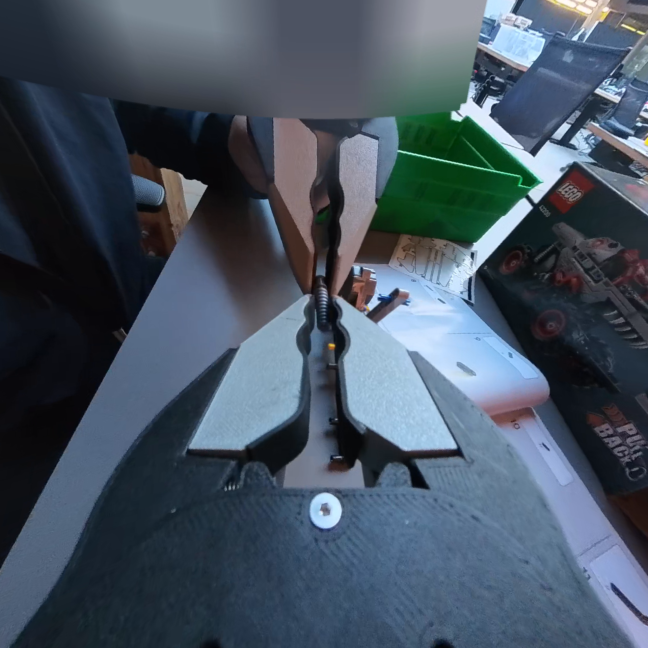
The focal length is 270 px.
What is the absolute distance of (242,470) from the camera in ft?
0.196

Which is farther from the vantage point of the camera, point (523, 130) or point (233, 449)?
point (523, 130)

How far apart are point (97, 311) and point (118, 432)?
0.116 meters

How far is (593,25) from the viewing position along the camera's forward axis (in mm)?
4486

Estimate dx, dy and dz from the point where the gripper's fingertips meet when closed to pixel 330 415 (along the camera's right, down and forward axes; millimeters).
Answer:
(5, 83, 51)

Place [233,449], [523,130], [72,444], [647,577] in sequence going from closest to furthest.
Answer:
1. [233,449]
2. [72,444]
3. [647,577]
4. [523,130]

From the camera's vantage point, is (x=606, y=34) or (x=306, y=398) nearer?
(x=306, y=398)

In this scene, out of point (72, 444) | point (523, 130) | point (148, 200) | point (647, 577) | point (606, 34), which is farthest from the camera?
point (606, 34)

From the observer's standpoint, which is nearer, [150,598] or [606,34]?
[150,598]

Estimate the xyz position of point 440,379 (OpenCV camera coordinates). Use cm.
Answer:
(3.6, 1.7, 8.4)

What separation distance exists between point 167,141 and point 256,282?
178mm

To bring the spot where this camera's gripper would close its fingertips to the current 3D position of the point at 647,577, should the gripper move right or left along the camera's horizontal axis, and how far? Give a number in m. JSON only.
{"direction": "right", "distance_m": 0.222}

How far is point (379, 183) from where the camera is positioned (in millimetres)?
164

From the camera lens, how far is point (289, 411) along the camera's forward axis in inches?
2.87

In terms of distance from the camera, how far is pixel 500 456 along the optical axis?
63mm

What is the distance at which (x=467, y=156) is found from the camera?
435 mm

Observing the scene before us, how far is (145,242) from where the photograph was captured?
45.33 inches

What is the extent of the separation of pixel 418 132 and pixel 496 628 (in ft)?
1.842

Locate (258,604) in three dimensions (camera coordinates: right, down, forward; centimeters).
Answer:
(-1.0, 4.1, 4.0)

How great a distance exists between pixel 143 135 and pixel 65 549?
0.348 m

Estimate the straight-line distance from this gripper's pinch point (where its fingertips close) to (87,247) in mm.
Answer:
196

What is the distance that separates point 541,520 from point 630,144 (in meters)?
2.507

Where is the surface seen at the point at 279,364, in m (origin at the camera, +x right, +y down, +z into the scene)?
(-0.015, 0.013, 0.089)

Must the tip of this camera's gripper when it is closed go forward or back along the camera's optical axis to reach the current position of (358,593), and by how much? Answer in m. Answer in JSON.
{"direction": "back", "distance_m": 0.112}

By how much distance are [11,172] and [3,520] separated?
0.755 feet

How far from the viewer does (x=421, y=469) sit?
0.060 metres

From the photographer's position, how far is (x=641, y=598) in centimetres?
17.8
